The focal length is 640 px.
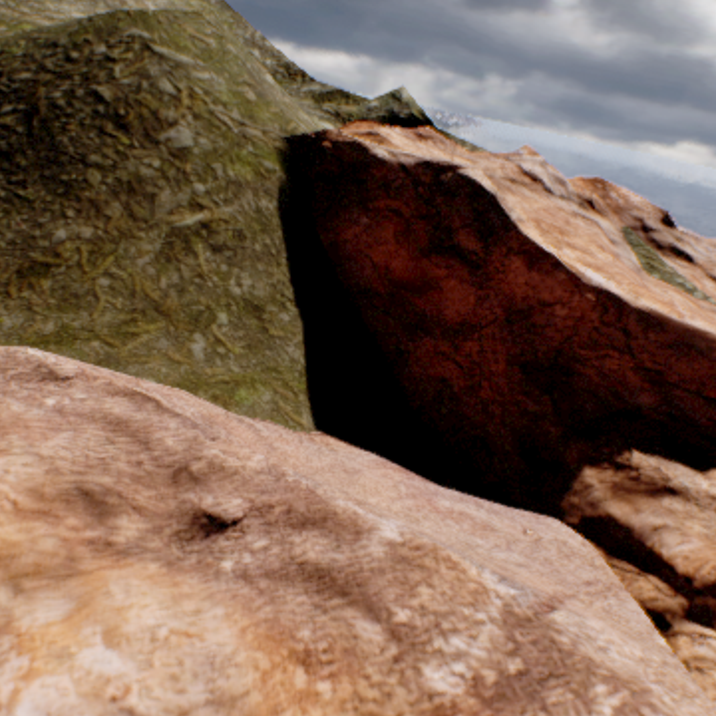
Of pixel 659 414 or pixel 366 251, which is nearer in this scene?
pixel 659 414

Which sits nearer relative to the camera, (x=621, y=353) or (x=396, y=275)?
(x=621, y=353)

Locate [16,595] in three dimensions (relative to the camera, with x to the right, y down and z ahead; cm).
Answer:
(-697, 485, 1258)

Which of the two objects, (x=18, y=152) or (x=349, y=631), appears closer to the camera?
(x=349, y=631)

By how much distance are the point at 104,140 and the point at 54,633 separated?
21091 millimetres

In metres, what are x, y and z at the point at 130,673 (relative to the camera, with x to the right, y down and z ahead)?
(-4.26, 5.87, 11.54)

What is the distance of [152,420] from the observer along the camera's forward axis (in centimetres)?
1739

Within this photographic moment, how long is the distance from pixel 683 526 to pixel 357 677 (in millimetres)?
14804

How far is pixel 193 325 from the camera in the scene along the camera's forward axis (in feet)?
77.4

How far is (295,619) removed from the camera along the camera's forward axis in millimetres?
12714

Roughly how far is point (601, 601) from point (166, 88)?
87.4ft

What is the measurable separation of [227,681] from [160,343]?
13.4 metres

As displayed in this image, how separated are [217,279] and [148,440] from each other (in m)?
10.2

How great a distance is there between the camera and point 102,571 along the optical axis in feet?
43.8

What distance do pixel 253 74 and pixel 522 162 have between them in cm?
1558

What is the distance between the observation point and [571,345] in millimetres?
25285

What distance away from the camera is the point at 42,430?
1579 centimetres

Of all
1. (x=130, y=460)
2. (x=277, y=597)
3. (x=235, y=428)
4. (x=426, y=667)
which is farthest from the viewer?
(x=235, y=428)

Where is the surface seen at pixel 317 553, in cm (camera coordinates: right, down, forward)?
(-94, 438, 1408)

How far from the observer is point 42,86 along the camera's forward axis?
1095 inches

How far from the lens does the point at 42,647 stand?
461 inches

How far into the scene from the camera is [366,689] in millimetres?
11615

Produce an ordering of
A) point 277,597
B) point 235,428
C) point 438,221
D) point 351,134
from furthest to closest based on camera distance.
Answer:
point 351,134 > point 438,221 > point 235,428 > point 277,597
